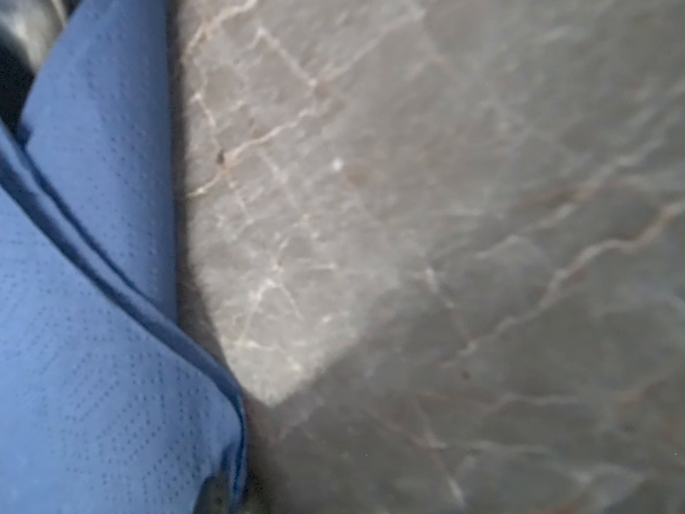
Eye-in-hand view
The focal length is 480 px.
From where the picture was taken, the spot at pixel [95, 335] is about 8.7 centimeters away.
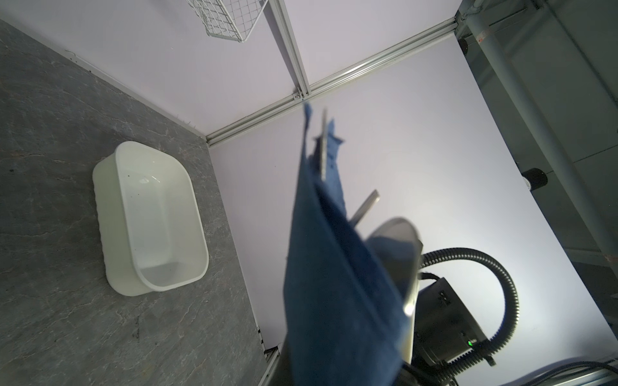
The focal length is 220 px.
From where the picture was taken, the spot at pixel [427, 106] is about 73.8 centimeters away.
